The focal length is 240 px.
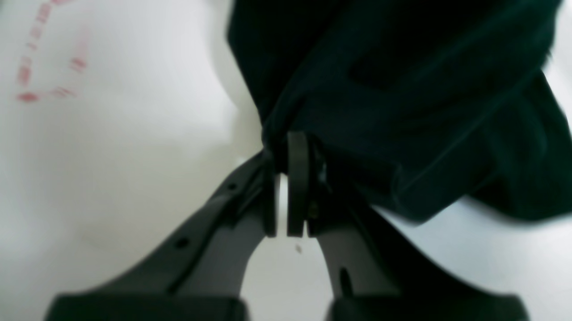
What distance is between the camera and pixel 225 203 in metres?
0.077

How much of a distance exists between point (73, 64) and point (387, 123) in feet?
1.172

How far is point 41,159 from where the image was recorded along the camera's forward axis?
9.63 inches

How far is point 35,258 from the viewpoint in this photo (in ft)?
0.702

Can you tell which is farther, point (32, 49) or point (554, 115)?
point (32, 49)

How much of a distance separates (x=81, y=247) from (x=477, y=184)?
1.117 ft

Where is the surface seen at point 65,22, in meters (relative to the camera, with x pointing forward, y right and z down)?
(0.309, -0.293, -0.183)

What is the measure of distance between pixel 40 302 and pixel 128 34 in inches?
11.57

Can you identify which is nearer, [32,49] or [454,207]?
[454,207]

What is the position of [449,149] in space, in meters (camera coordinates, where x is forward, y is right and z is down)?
(0.194, 0.127, -0.011)

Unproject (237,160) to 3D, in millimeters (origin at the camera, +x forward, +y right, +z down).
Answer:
(231, -51, -3)

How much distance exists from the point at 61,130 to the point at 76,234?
11.5 centimetres

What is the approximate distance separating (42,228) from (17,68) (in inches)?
8.26

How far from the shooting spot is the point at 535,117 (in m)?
0.200

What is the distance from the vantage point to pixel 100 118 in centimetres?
25.6

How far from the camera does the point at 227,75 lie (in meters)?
0.264

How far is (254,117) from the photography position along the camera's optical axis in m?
0.245

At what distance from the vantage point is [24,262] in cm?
21.4

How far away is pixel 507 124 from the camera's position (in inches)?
7.92

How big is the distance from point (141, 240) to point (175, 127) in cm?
11.1
